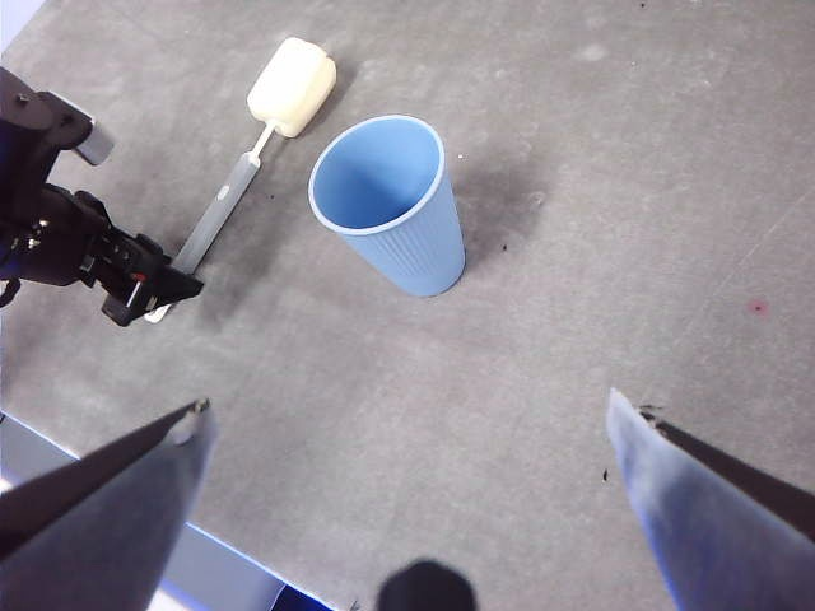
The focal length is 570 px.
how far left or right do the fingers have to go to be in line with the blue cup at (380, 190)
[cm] left by 2.4
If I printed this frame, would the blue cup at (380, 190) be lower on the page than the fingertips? no
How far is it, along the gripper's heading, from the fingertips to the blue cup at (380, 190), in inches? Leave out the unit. 10.7
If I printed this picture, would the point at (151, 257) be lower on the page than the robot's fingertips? no
